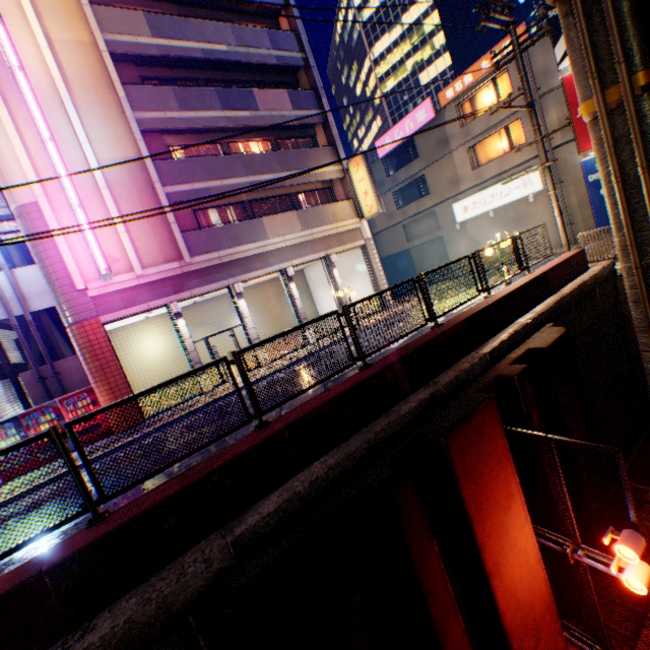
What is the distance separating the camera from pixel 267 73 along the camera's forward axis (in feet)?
60.5

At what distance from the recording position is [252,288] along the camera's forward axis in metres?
23.6

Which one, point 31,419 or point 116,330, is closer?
point 31,419

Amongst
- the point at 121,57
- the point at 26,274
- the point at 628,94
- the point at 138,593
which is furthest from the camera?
the point at 26,274

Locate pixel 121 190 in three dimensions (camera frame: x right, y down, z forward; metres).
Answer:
(-8.26, -5.46, 13.19)

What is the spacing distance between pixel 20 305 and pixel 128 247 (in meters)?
7.02

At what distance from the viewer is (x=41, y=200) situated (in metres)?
11.6

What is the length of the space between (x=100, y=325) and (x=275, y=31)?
17.5 m

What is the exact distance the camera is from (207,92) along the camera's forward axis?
598 inches

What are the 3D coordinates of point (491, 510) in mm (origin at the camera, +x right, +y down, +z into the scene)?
(2932, 3273, 5738)

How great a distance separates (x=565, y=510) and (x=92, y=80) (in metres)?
20.3

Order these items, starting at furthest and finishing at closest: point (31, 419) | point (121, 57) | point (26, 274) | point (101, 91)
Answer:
point (26, 274), point (121, 57), point (101, 91), point (31, 419)

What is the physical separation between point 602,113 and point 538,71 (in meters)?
14.0

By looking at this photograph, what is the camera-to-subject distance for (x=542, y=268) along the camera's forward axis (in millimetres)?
10016

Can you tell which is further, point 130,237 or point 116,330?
point 116,330

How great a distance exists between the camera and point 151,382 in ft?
65.0

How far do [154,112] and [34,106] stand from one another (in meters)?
4.51

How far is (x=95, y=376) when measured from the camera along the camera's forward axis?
12469 millimetres

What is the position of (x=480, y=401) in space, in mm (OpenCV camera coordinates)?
(2833, 1394, 5906)

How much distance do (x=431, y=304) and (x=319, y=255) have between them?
1134 centimetres

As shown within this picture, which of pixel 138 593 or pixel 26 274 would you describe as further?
pixel 26 274

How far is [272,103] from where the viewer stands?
55.6 feet

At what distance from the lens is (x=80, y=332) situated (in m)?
12.2
